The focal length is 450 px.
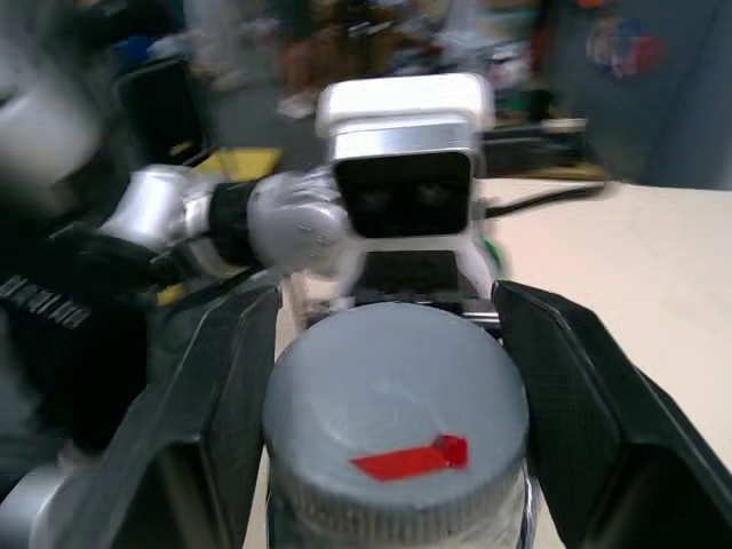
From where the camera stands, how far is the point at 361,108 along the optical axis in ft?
0.428

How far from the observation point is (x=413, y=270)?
166 mm

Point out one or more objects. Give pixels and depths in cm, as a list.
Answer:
- lid (394, 405): 7.6 cm

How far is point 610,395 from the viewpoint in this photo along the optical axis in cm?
6.0

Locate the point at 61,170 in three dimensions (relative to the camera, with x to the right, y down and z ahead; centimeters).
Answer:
(-15.9, -5.3, 23.8)

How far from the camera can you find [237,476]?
66 millimetres

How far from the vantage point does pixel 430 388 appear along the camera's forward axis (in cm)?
7.9

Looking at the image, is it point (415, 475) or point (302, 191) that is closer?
point (415, 475)

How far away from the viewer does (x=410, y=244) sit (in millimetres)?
160

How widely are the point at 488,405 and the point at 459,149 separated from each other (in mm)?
70

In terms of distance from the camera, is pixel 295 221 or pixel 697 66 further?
pixel 697 66

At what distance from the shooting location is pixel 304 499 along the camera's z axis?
7.0 cm

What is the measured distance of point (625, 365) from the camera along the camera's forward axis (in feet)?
0.207

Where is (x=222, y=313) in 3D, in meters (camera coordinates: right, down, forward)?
(-0.023, 0.007, 0.076)

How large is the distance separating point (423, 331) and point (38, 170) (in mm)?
234

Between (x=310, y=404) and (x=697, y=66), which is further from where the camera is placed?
(x=697, y=66)

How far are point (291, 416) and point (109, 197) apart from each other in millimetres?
264
